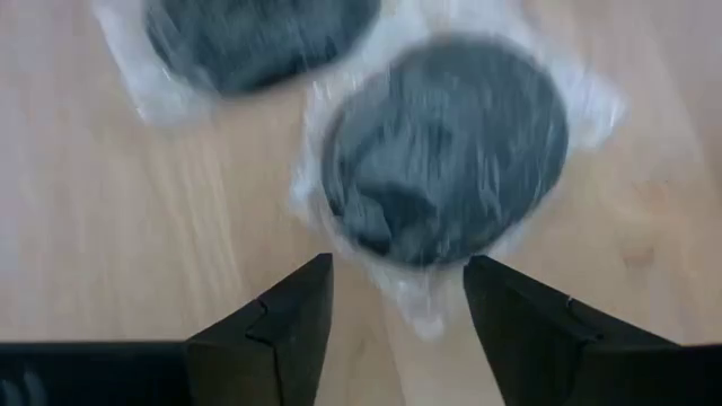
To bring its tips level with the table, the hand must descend 1.1 in.
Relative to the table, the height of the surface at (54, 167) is 0.0 in.
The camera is 5.4 in above the table.
